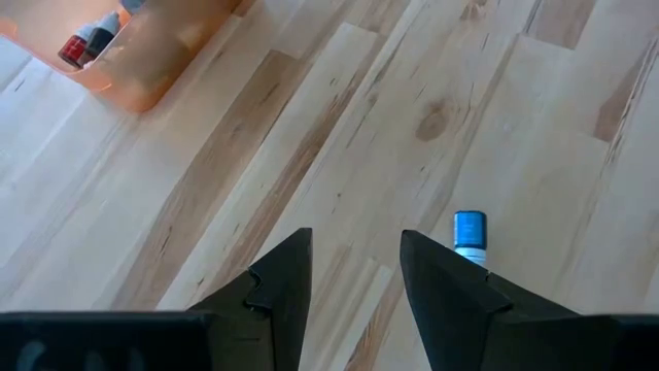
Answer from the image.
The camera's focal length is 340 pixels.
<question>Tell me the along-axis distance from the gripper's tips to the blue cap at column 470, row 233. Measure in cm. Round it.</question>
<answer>9</answer>
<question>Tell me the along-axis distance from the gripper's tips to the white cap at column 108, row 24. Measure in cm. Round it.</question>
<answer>24</answer>
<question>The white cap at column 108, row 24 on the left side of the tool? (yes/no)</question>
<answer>yes</answer>
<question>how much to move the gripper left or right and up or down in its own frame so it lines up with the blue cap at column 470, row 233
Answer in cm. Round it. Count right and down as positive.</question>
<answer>[7, 4]</answer>
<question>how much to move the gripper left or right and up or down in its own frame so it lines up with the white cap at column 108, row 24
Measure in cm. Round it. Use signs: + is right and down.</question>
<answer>[-22, -9]</answer>
